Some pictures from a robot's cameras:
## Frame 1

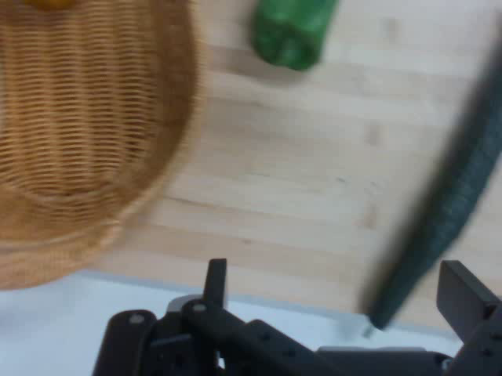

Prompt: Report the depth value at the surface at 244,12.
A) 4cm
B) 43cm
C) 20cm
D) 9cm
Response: B

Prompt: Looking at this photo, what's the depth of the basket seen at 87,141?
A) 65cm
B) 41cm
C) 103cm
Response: B

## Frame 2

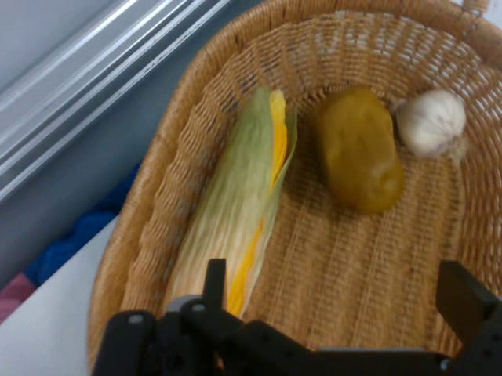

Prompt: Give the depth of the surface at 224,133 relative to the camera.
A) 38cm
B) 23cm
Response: A

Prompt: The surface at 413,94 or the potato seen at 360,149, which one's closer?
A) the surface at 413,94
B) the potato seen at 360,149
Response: B

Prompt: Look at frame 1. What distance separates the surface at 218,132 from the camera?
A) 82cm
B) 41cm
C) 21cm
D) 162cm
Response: B

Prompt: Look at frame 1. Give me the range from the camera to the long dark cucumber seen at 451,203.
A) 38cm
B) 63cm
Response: A

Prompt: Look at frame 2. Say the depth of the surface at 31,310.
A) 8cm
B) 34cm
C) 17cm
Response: B

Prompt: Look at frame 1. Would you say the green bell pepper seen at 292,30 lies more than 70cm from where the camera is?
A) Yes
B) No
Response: B

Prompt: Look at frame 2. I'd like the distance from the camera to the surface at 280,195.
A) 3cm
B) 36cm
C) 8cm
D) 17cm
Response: B

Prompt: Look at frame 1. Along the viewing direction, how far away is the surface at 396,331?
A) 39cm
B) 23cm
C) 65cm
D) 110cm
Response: A

